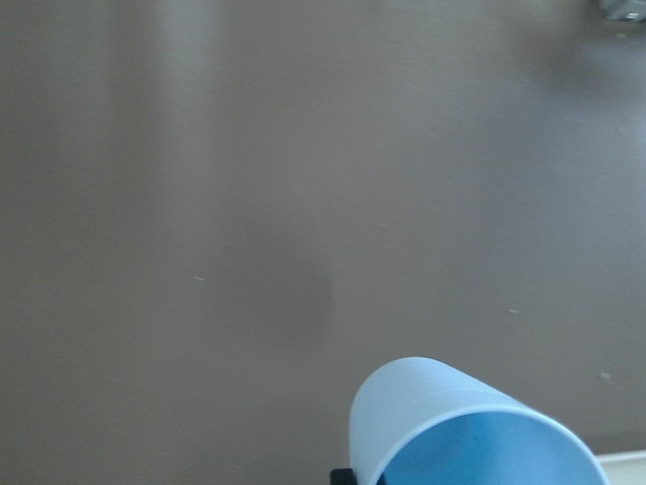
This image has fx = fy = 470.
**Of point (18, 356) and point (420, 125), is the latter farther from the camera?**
yes

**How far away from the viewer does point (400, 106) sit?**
approx. 12.2 in

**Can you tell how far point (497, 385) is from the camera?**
approx. 12.0 in

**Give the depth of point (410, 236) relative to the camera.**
approx. 11.9 in

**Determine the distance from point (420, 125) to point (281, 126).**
approx. 3.6 in

